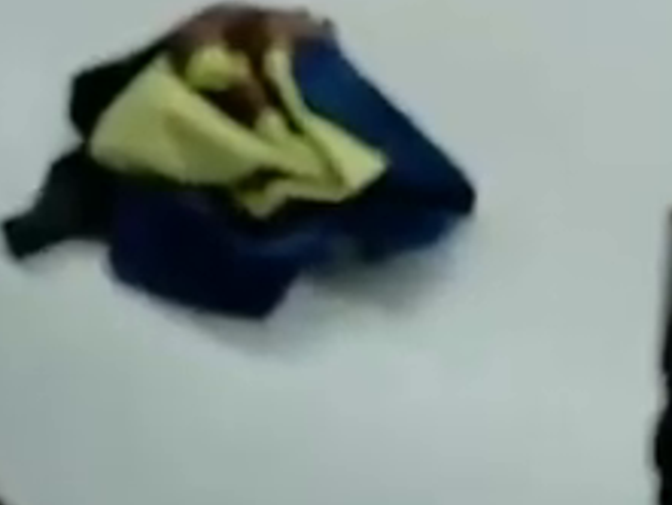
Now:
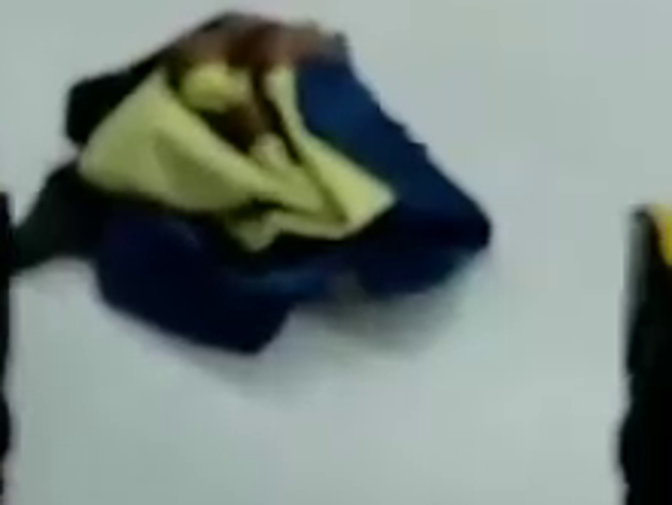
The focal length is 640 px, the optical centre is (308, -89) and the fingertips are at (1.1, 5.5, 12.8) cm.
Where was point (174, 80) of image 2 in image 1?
[178, 64]
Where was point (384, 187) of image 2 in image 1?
[376, 154]
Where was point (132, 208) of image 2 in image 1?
[143, 185]
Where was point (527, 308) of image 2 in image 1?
[514, 266]
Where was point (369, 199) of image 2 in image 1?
[363, 165]
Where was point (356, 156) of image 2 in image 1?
[349, 126]
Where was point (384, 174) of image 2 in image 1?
[376, 143]
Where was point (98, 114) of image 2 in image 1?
[104, 99]
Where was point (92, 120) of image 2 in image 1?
[98, 105]
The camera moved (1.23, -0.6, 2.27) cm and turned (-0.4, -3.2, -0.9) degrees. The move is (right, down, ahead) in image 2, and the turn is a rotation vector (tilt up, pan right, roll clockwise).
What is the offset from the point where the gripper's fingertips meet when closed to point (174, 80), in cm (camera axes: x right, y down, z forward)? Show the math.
In image 1: (178, 64)
Lens distortion: small
Without the rotation = (178, 64) rotated by (0.4, 3.2, 0.9) degrees = (213, 56)
Parallax in x = 213 - 174 = 39 px
Pixels from centre = 213 - 308 = -95 px
Depth = (focal length · move right - pixels from centre · move ahead) / parallax = (640 · 1.23 - (-95) · 2.27) / 39 = (787.2 - (-215.65)) / 39 = 1002.85 / 39 = 25.7 cm
Right of the camera ≈ -5.6 cm
Down from the camera ≈ 7.1 cm
From the fingertips = (right, down, depth) - fingertips = (-5.6, 7.1, 25.7) - (1.1, 5.5, 12.8) = (-6.7, 1.6, 12.9) cm
Between the fingers? no
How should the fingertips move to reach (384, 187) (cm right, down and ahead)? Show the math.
In image 1: (376, 154)
Lens distortion: too large to triangulate
Estimated depth ≈ 23.4 cm
Right of the camera ≈ 3.0 cm
Down from the camera ≈ 10.8 cm
From the fingertips = (right, down, depth) - fingertips = (3.0, 10.8, 23.4) - (1.1, 5.5, 12.8) = (1.9, 5.3, 10.6) cm
Between the fingers? no
